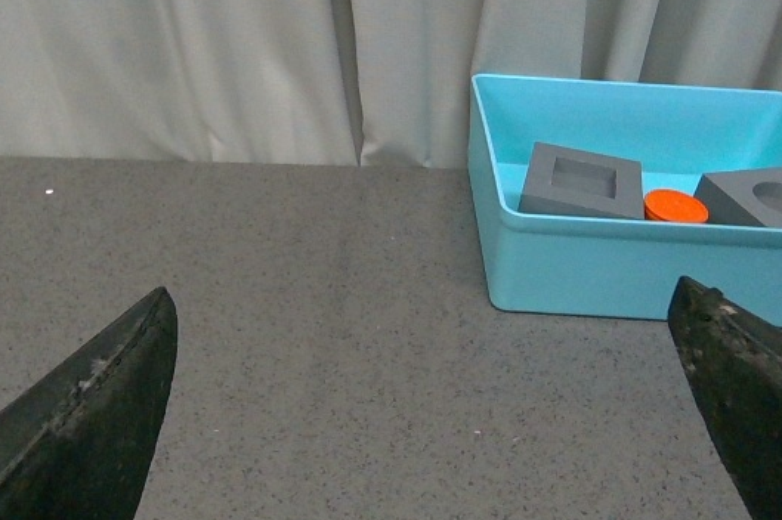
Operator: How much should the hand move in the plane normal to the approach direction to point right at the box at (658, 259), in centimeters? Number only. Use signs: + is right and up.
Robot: [20.3, -18.2]
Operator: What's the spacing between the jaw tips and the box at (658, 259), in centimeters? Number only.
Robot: 37.6
